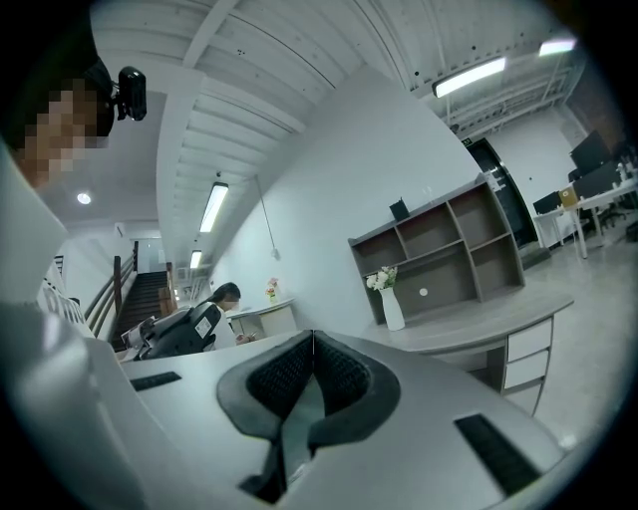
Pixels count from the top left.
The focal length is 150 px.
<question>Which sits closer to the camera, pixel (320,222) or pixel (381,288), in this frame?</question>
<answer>pixel (381,288)</answer>
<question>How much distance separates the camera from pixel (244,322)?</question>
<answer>1.4 m</answer>
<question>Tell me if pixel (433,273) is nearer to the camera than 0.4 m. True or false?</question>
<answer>false</answer>
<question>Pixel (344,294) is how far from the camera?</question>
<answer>1.2 m</answer>
